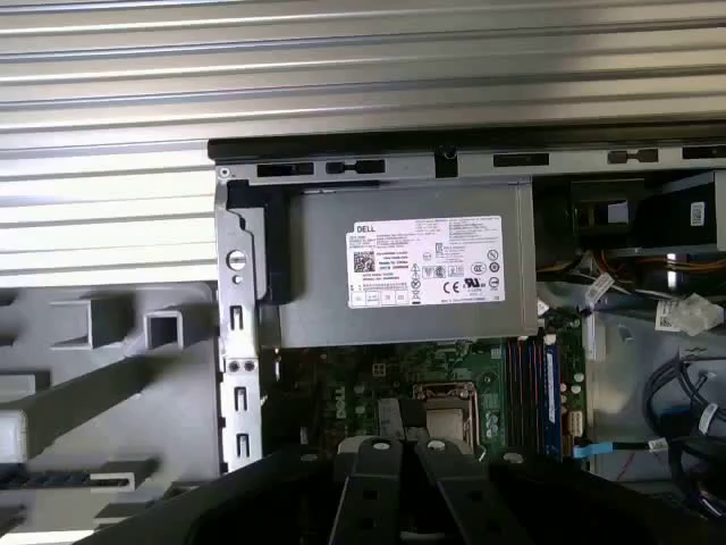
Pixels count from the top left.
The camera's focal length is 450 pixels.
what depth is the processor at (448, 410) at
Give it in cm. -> 36.4 cm from the camera.
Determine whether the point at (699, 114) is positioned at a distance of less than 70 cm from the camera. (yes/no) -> yes
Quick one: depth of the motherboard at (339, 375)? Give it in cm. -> I'd say 36.7 cm.
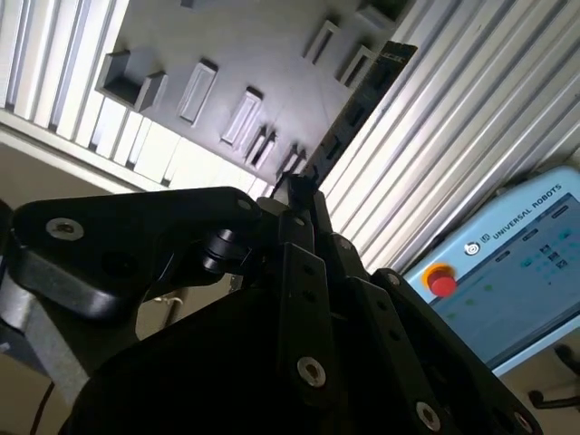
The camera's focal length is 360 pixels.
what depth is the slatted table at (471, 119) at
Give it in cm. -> 35.5 cm from the camera.
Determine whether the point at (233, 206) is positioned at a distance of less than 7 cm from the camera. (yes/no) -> no
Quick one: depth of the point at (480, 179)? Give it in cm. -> I'd say 38.6 cm.
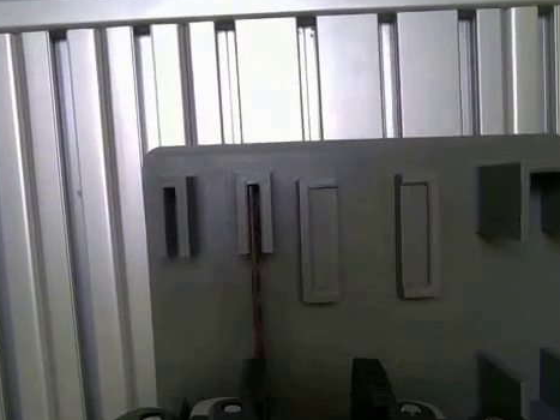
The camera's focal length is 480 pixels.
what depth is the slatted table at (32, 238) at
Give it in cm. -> 22.8 cm from the camera.
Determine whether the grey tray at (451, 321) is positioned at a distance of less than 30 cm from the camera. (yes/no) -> yes
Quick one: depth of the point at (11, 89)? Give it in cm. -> I'd say 22.4 cm.
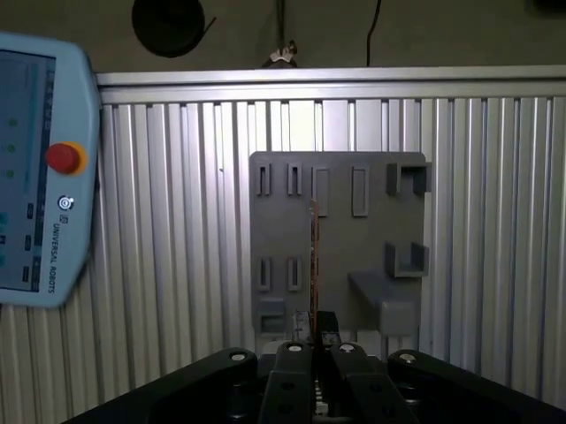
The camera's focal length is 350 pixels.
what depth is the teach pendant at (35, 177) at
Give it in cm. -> 38.0 cm from the camera.
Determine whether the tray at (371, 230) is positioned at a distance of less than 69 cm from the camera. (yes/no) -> yes
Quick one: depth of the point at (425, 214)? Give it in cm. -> I'd say 42.1 cm.
